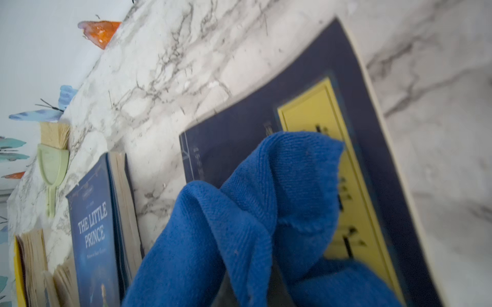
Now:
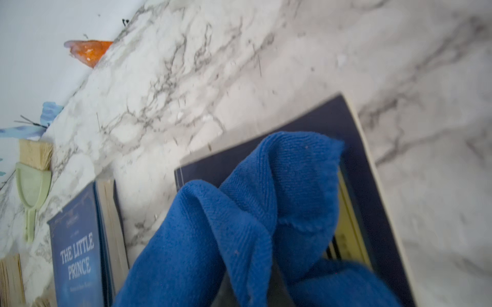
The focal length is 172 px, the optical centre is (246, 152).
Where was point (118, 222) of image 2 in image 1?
[129, 193]
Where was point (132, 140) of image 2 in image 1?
[141, 114]
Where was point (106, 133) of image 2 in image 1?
[117, 109]
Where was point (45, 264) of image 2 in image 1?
[65, 237]
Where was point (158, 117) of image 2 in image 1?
[166, 89]
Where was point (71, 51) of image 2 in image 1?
[85, 32]
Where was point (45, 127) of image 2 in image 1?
[63, 110]
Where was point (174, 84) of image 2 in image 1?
[181, 53]
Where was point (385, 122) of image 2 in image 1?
[398, 69]
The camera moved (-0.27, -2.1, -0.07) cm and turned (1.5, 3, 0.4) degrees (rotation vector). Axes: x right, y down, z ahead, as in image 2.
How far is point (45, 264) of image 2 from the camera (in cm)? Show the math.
In image 1: (65, 237)
Lens distortion: small, but non-square pixels can throw off triangulation
Estimated depth ~ 25.9 cm
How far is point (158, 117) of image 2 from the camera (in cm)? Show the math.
In image 1: (166, 89)
Lens distortion: small
Without the rotation = (166, 89) rotated by (-1.5, -3, -0.4) degrees = (155, 93)
Shift in y = 93 - 117 = -24 px
Pixels from centre = 93 - 152 = -59 px
Depth = (focal length * move down - pixels from centre * move ahead) / shift = (172 * (-2.1) - (-59) * (-0.07)) / (-24) = (-361.2 - 4.13) / (-24) = -365.33 / (-24) = 15.2 cm
